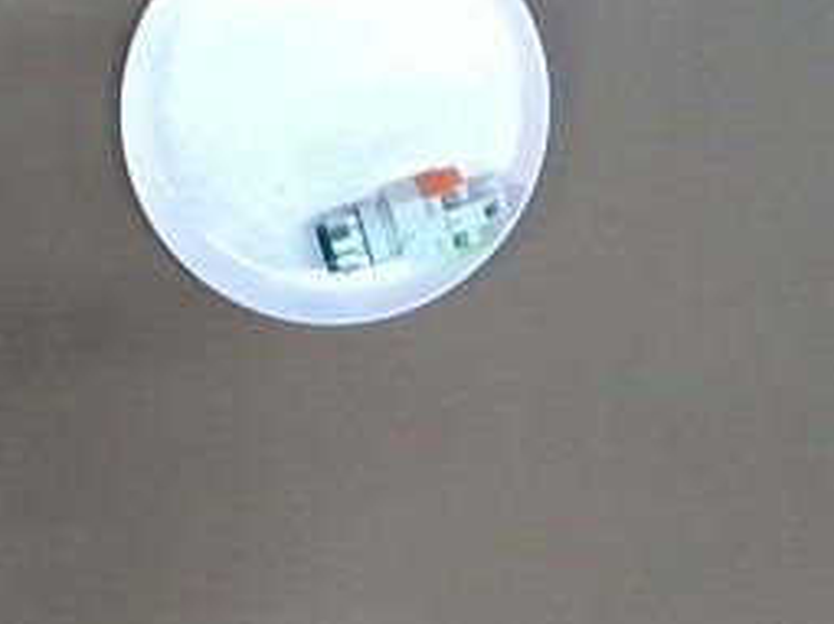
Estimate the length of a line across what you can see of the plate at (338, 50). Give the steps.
Actual span ≈ 18.4 cm
Edge pixels: (122, 109), (547, 109)
Apparent span = 547 - 122 = 425 px
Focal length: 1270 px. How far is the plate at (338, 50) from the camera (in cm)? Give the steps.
Distance = focal length · actual span / apparent span = 1270 · 18.4 / 425 = 55.0 cm
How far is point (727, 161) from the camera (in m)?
0.573
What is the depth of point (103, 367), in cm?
60.5
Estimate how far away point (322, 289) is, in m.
0.580
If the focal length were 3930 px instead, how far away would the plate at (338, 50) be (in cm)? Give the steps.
Distance = focal length · actual span / apparent span = 3930 · 18.4 / 425 = 170.1 cm
